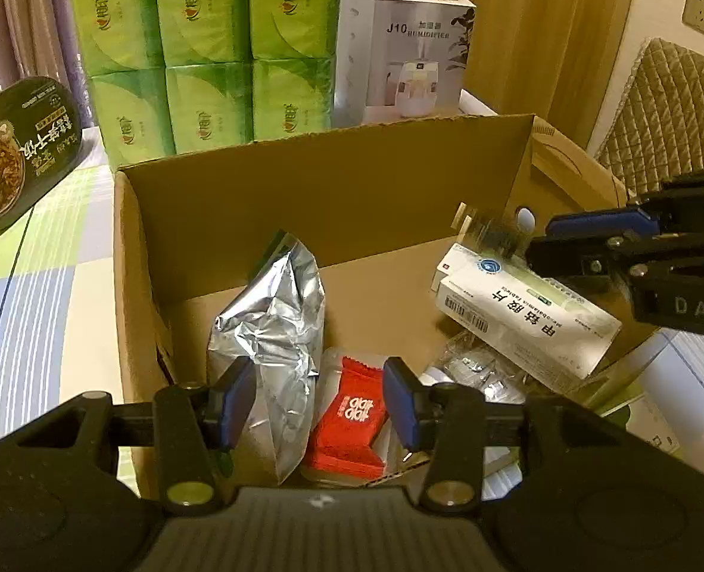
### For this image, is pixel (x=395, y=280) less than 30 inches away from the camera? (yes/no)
yes

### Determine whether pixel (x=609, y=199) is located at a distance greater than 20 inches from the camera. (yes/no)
no

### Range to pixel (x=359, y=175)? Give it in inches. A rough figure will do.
12 inches from the camera.

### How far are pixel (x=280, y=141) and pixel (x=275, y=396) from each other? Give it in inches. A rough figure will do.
Roughly 6 inches.

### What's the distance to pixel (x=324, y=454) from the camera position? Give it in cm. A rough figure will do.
Pixel (x=324, y=454) sits about 22 centimeters away.

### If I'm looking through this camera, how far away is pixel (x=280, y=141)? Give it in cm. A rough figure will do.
I'd say 27 centimeters.

